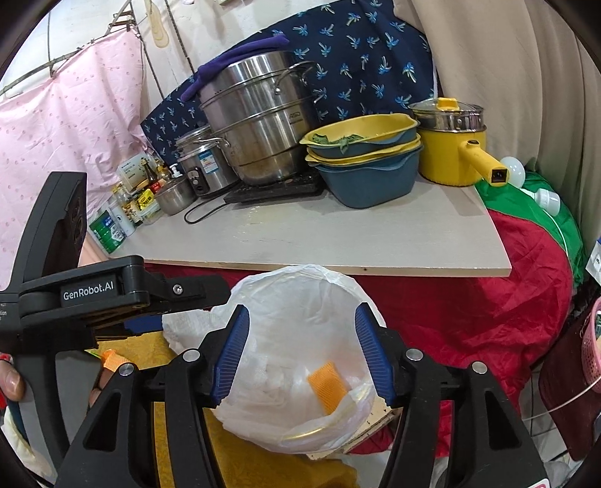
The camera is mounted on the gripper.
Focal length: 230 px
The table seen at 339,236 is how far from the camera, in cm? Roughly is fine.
38 cm.
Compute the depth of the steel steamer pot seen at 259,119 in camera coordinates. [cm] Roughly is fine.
45 cm.
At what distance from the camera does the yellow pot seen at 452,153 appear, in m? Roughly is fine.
0.35 m.
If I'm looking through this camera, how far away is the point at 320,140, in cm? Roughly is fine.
46 cm.
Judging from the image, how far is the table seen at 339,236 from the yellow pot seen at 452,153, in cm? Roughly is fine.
28 cm.
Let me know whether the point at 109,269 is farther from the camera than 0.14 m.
Nope.
